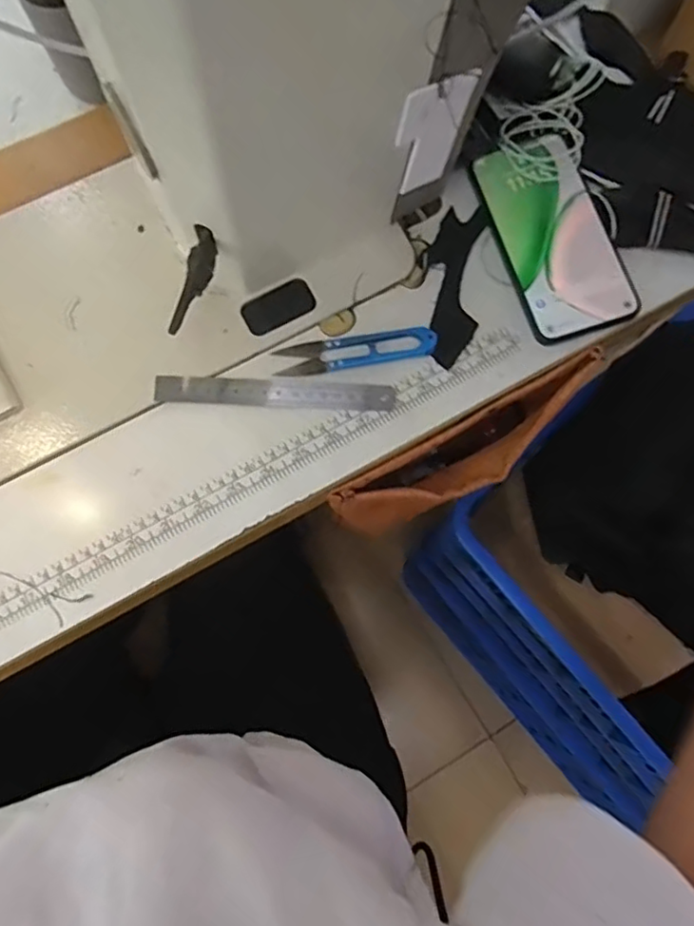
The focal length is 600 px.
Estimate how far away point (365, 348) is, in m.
0.424
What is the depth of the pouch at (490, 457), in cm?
46.2
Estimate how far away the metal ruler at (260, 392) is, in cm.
42.8
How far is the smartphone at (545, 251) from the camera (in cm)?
44.7
